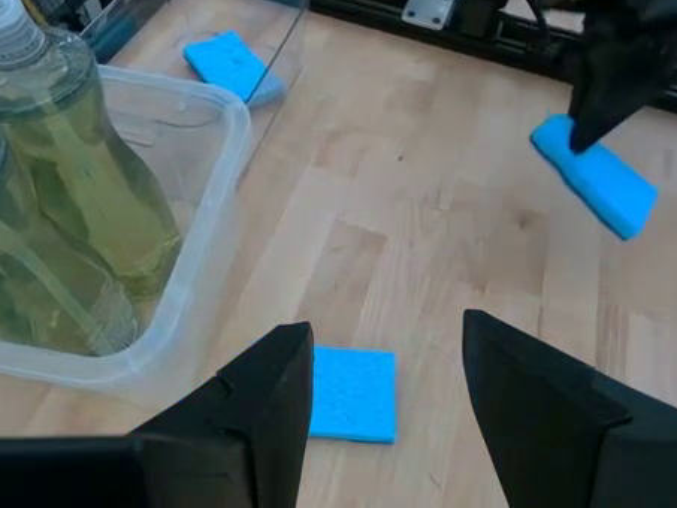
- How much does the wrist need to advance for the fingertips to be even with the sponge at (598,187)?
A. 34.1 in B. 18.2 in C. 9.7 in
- C
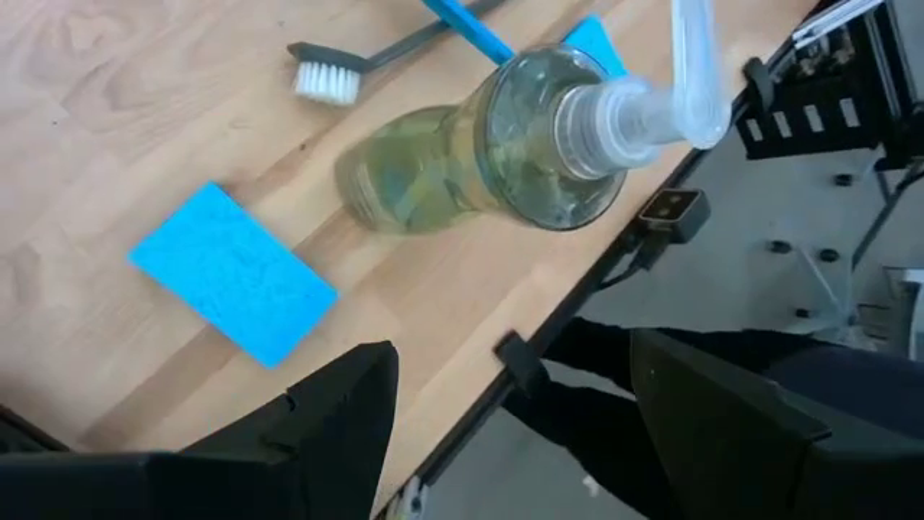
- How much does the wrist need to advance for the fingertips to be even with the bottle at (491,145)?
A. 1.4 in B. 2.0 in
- B
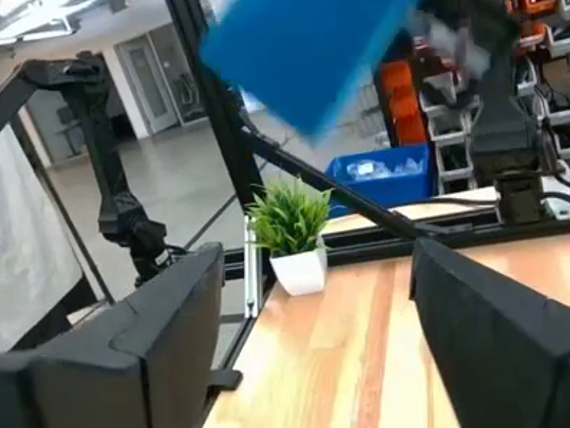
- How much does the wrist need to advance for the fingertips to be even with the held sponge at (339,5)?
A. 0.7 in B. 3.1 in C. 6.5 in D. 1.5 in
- B
